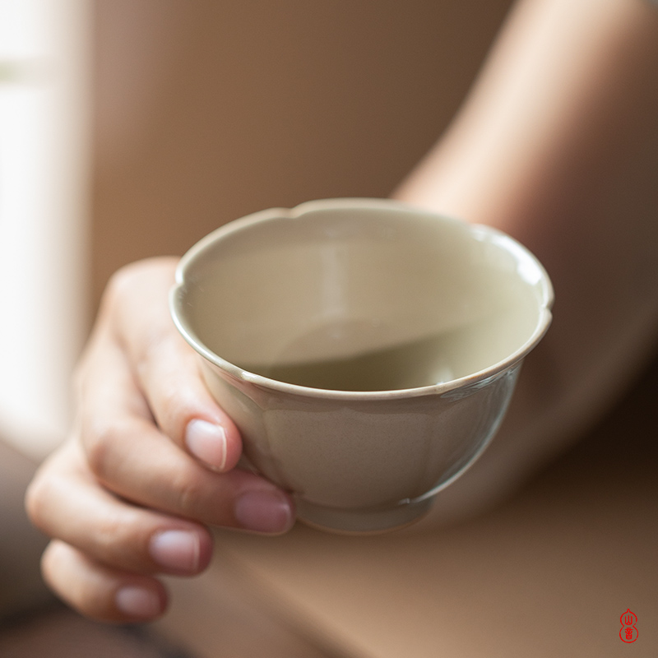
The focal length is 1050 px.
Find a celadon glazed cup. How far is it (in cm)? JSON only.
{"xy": [361, 347], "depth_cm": 25.4}
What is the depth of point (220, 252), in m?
0.23
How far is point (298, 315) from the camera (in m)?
0.25
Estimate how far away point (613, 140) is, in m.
0.35
